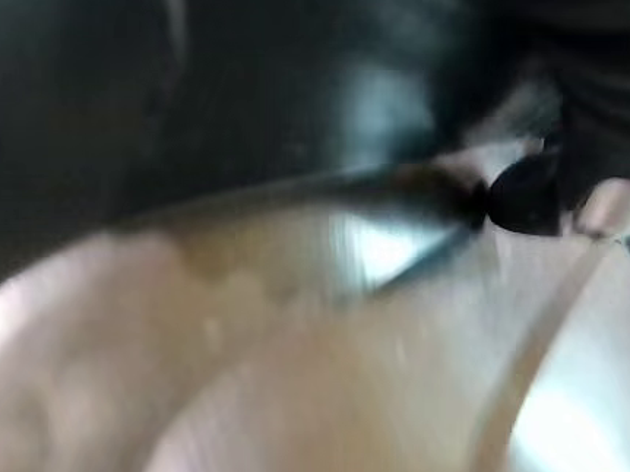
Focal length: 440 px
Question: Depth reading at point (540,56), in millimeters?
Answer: About 64 millimetres from the camera.

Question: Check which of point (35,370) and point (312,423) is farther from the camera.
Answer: Looks like point (312,423).

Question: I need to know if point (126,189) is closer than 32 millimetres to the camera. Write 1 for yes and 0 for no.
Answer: 0

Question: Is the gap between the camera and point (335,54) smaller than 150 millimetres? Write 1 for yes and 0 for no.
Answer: 1

